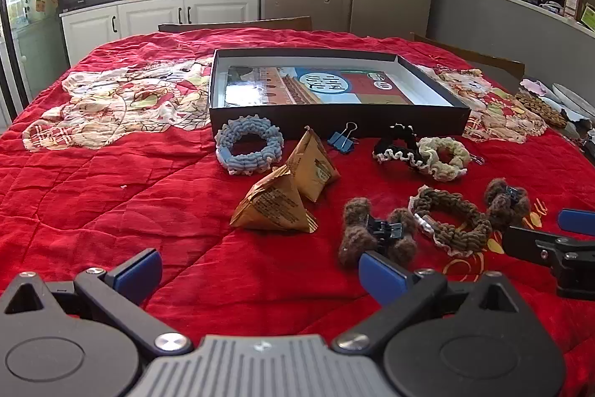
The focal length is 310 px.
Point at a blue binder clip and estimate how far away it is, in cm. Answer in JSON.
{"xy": [341, 141], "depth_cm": 31.7}
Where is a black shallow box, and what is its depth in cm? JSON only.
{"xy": [372, 122], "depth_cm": 32.4}
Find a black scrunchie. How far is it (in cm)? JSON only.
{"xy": [395, 149], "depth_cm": 27.3}
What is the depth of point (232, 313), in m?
0.17
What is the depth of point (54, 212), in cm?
23.3
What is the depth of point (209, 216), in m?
0.23
